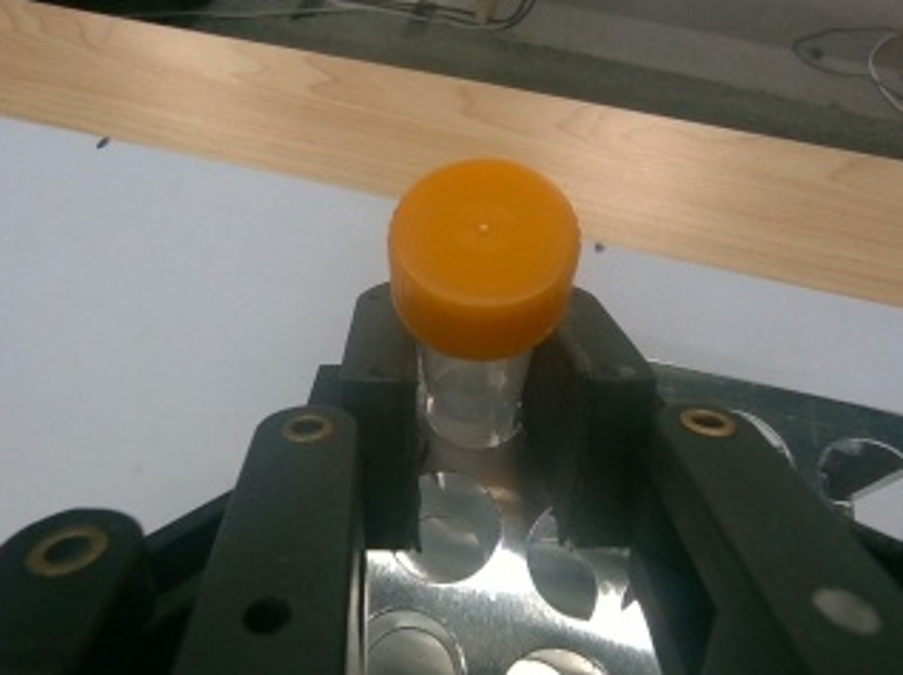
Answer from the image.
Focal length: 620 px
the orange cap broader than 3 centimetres no
